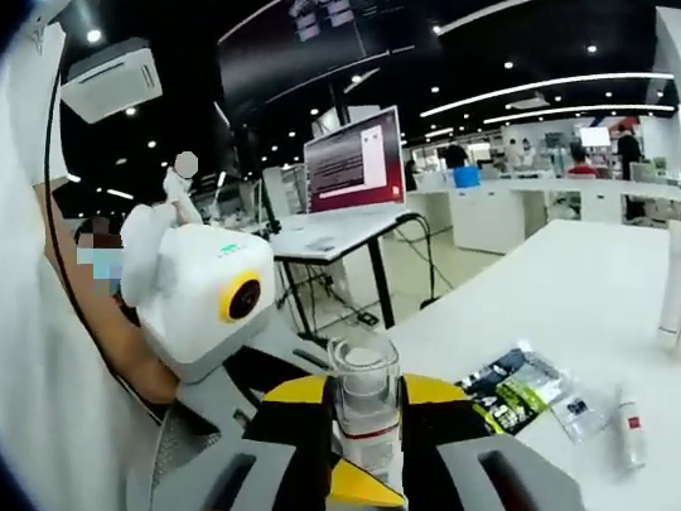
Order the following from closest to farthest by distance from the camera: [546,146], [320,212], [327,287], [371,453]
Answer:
[371,453] < [320,212] < [327,287] < [546,146]

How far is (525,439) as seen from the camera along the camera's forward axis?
175mm

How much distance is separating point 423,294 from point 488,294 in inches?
70.30

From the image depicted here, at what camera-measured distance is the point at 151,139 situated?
3.211m

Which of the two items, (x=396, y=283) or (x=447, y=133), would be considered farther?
(x=447, y=133)

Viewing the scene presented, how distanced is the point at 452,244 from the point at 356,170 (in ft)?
9.960

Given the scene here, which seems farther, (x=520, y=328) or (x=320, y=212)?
(x=320, y=212)

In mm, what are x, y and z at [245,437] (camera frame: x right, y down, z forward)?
(-30, 54, 63)

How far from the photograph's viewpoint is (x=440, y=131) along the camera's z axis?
475.3cm

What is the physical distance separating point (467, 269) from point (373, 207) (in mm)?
2192

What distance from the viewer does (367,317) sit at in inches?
78.46

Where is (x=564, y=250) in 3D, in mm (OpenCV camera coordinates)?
(637, -18, 567)

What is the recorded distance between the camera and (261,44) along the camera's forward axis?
543mm

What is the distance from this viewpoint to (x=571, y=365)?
0.232 meters

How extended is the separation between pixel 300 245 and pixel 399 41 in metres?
0.484

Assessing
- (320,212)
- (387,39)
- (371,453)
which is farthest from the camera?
(320,212)

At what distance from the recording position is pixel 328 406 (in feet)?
0.296

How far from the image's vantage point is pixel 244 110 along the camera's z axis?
2.137 ft

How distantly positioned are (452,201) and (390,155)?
8.677 ft

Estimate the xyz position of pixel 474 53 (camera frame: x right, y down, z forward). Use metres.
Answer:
(1.871, -3.005, 2.706)

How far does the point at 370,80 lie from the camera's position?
373.7 centimetres

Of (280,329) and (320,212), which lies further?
(320,212)

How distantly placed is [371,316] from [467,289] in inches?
59.37
